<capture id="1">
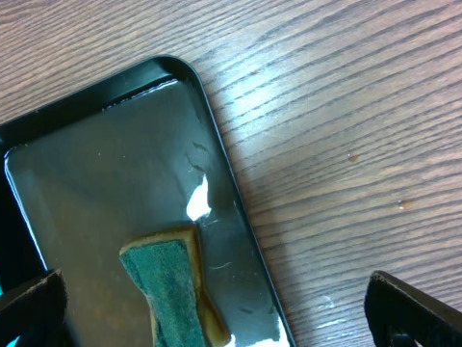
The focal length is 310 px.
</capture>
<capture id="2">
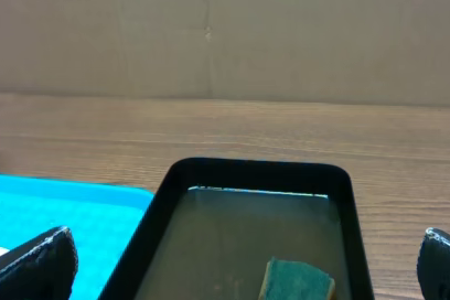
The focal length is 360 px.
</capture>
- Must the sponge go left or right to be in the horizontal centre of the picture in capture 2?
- Left.
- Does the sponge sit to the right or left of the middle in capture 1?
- Left.
